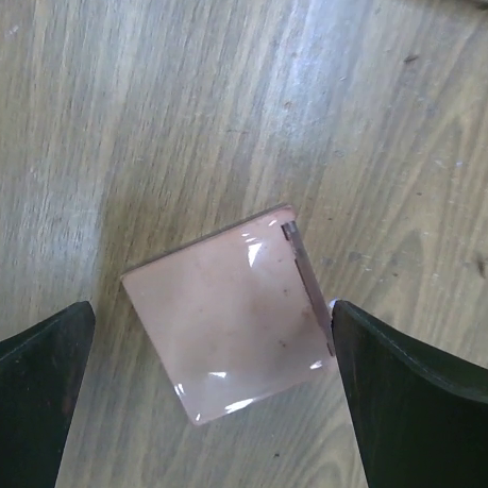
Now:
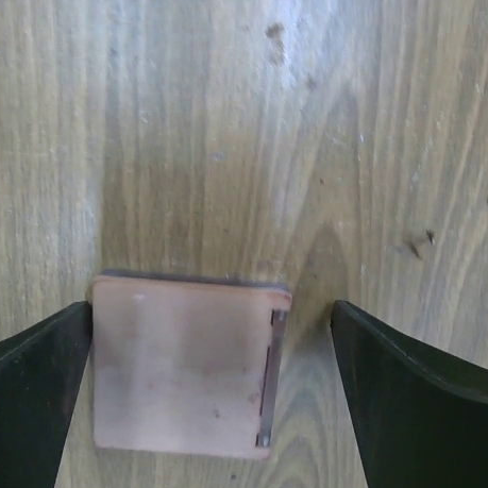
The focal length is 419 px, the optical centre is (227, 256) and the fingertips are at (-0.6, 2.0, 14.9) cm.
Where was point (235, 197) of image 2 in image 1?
[345, 191]
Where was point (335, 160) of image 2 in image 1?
[434, 178]
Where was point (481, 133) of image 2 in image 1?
out of view
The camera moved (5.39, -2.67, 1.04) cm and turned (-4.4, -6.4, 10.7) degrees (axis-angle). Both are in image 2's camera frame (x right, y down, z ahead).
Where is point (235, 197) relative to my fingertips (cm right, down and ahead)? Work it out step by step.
Same point in image 1: (345, 191)
Lens distortion: small
Corrected for the turn = (345, 191) rotated by (4.4, 6.4, -10.7) degrees = (381, 128)
Parallax in x = 381 - 235 = 146 px
Pixels from centre = 381 - 227 = 154 px
Depth = (focal length · move right - pixels from centre · move ahead) / parallax = (419 · 5.39 - 154 · 1.04) / 146 = (2258.41 - 160.16) / 146 = 2098.25 / 146 = 14.4 cm
Right of the camera = (x - centre x) · depth / focal length = (235 - 227) · 14.4 / 419 = 0.3 cm
Down from the camera = (y - centre y) · depth / focal length = (197 - 256) · 14.4 / 419 = -2.0 cm
Offset = (right, down, depth) - fingertips = (0.3, -2.0, 14.4) - (-0.6, 2.0, 14.9) = (0.9, -4.0, -0.5) cm
Between the fingers? no
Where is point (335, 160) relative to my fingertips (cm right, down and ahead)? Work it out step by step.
Same point in image 1: (434, 178)
Lens distortion: small
Corrected for the turn = (434, 178) rotated by (4.4, 6.4, -10.7) degrees = (478, 93)
Parallax in x = 478 - 335 = 143 px
Pixels from centre = 478 - 227 = 251 px
Depth = (focal length · move right - pixels from centre · move ahead) / parallax = (419 · 5.39 - 251 · 1.04) / 143 = (2258.41 - 261.04) / 143 = 1997.37 / 143 = 14.0 cm
Right of the camera = (x - centre x) · depth / focal length = (335 - 227) · 14.0 / 419 = 3.6 cm
Down from the camera = (y - centre y) · depth / focal length = (160 - 256) · 14.0 / 419 = -3.2 cm
Offset = (right, down, depth) - fingertips = (3.6, -3.2, 14.0) - (-0.6, 2.0, 14.9) = (4.2, -5.2, -0.9) cm
Between the fingers? no
